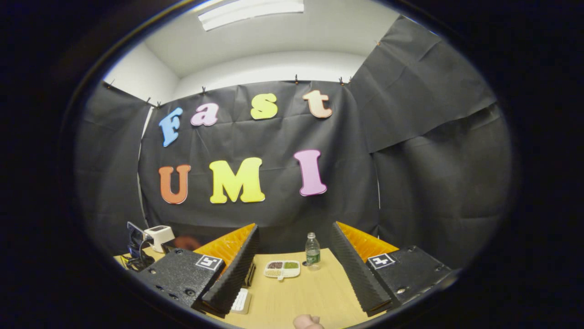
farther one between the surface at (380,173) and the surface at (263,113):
surface at (263,113)
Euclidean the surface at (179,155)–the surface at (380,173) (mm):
1344
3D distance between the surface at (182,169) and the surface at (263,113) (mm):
725
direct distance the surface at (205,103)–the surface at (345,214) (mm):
1364
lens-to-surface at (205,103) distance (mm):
906
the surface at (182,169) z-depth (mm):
779
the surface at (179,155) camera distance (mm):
790
